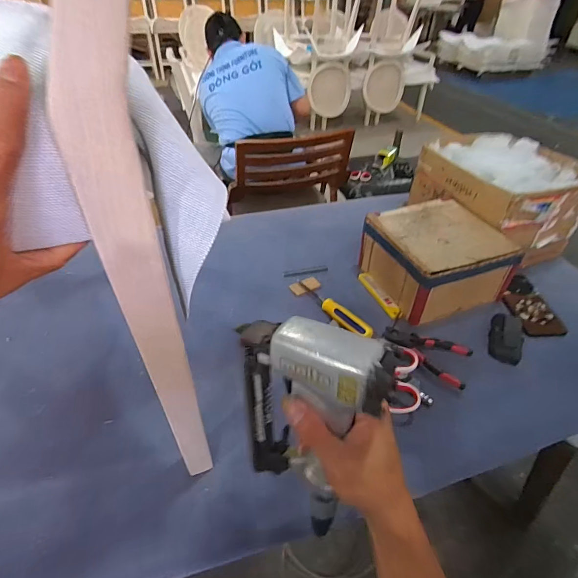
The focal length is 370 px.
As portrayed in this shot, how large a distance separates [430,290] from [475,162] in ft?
1.258

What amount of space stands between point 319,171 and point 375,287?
38.62 inches

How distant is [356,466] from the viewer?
0.922 feet

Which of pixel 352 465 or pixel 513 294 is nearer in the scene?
pixel 352 465

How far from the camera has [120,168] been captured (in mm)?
238

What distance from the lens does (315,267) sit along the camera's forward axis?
843 mm

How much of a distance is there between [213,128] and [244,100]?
0.660ft

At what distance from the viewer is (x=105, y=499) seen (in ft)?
1.571

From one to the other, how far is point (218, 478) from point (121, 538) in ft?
0.426

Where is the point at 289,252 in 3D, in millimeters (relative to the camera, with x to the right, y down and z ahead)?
(1, -86, 873)

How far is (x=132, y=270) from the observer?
28.6 centimetres

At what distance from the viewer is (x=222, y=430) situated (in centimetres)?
54.5

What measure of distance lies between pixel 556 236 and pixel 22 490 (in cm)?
106.7

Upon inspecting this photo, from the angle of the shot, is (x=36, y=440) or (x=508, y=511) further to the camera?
(x=508, y=511)

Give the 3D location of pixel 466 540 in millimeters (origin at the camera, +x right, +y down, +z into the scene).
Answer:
(538, 764, 1128)

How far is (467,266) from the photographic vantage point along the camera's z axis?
2.163ft

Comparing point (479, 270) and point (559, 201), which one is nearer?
point (479, 270)

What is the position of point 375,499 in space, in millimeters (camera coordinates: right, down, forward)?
(66, 161, 285)

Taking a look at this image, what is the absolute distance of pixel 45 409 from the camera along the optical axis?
1.880ft

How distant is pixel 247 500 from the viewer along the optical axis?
0.472 m

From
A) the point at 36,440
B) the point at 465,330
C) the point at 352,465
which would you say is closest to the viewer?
the point at 352,465

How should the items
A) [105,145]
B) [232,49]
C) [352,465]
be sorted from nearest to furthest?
[105,145], [352,465], [232,49]

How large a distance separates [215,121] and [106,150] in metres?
1.687
